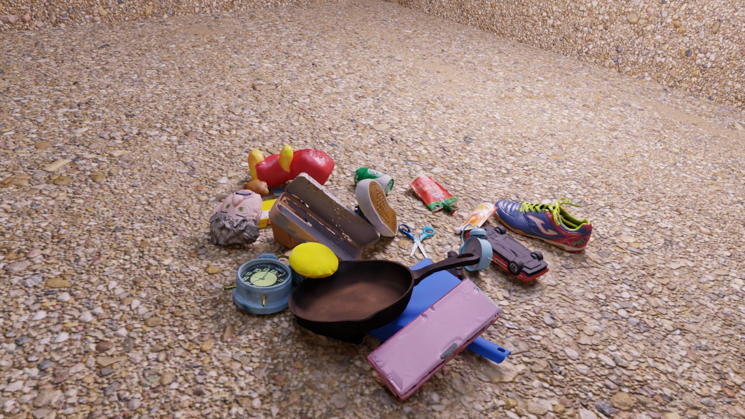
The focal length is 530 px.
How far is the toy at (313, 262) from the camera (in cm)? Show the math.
Edge pixels: (288, 260), (338, 260)
True size: about 9.5 cm
Apparent size = 338 - 288 = 50 px
Distance = focal length * true size / apparent size = 530 * 9.5 / 50 = 100.7 cm
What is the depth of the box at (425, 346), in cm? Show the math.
Edge pixels: (382, 381), (484, 294)
True size: about 22.4 cm
Apparent size = sqrt((484 - 382)^2 + (381 - 294)^2) = 134 px
Distance = focal length * true size / apparent size = 530 * 22.4 / 134 = 88.6 cm
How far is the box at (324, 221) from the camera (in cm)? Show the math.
Edge pixels: (279, 196), (359, 259)
True size: about 20.7 cm
Apparent size = sqrt((359 - 279)^2 + (259 - 196)^2) = 102 px
Distance = focal length * true size / apparent size = 530 * 20.7 / 102 = 107.6 cm
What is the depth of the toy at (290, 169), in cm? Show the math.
Edge pixels: (248, 167), (334, 162)
True size: about 21.6 cm
Apparent size = sqrt((334 - 248)^2 + (167 - 162)^2) = 86 px
Distance = focal length * true size / apparent size = 530 * 21.6 / 86 = 133.1 cm
